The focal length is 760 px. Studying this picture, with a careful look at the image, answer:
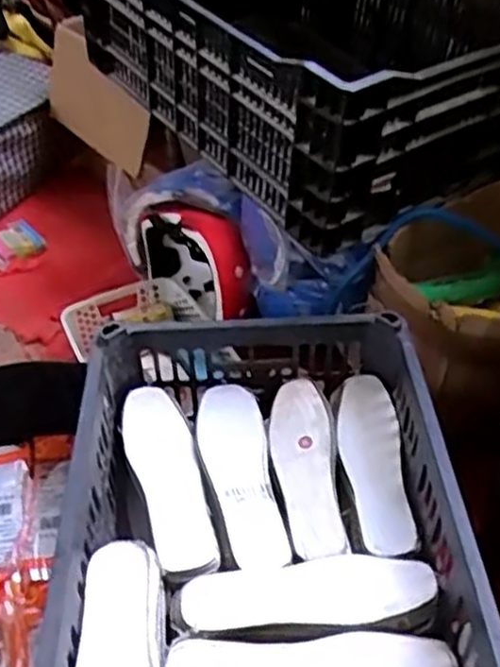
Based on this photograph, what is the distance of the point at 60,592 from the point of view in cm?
59.9

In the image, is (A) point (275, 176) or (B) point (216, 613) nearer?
(B) point (216, 613)

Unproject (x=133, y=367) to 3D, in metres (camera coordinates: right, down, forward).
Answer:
(-0.133, 0.038, 0.872)

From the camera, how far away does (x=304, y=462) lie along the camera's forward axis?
0.820 meters

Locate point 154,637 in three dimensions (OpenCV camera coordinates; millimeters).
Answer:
(-80, 254, 642)

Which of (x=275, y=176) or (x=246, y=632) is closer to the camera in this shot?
(x=246, y=632)

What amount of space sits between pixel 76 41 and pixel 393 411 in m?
0.926

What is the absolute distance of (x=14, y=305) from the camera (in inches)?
54.44

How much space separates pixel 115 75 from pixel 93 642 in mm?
882

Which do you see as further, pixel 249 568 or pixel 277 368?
pixel 277 368

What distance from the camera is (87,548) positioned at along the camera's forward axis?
2.237 ft

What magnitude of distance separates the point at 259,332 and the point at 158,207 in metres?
0.414

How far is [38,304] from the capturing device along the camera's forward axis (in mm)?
1395

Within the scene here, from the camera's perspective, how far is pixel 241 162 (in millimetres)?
997

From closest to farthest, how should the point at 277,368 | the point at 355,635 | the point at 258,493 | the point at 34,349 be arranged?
the point at 355,635, the point at 258,493, the point at 277,368, the point at 34,349

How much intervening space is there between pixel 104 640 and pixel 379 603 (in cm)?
23.6

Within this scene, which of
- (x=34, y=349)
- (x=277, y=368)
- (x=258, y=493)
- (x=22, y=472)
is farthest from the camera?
(x=34, y=349)

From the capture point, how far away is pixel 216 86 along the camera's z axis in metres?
0.937

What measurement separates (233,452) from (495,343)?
0.333m

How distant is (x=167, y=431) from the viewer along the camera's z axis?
2.881ft

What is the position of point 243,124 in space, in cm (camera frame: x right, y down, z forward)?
(-0.8, -26.6, 95.5)

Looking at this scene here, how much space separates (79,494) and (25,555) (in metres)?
0.259

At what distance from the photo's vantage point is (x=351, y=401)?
86.1 centimetres
